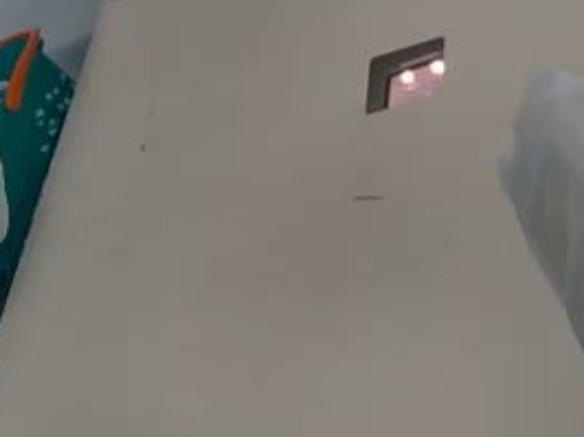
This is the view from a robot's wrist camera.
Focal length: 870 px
Query: quick q: the spot at (x=343, y=290) under 400 mm from the cam? Write 1 for yes and 0 for no.
Result: 0
Query: Any idea how far the spot at (x=132, y=354) is from the spot at (x=343, y=290)?
Result: 184 mm
Query: Could you work out the distance between the spot at (x=372, y=262) and the spot at (x=459, y=365)?
Result: 96 mm
Query: For the spot at (x=132, y=354) and the spot at (x=459, y=365), which is farther from the camera?
Result: the spot at (x=132, y=354)
Query: What's the camera's distance to the spot at (x=268, y=20)?
Result: 729 mm
Query: Estimate how far from the lens the spot at (x=174, y=308) is.
Result: 646 mm
